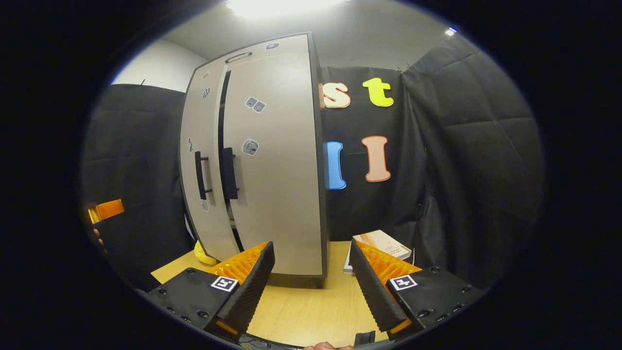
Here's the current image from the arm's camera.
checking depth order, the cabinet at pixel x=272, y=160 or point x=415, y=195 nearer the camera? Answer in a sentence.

Of the cabinet at pixel x=272, y=160 and point x=415, y=195, the camera is closer to the cabinet at pixel x=272, y=160.

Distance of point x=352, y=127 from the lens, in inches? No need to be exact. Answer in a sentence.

The z-distance from the camera to point x=352, y=127 is 33 inches.

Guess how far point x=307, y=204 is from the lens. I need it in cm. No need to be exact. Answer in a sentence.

The range from the camera to point x=307, y=204 is 36 centimeters.

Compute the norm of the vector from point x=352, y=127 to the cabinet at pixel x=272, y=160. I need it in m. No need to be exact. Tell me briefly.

Straight-line distance, point x=352, y=127 to the cabinet at pixel x=272, y=160: 0.65 meters.

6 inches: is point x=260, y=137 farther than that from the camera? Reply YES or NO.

YES

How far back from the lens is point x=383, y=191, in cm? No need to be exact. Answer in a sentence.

Along the camera's viewing axis, point x=383, y=191 is 85 centimeters out.

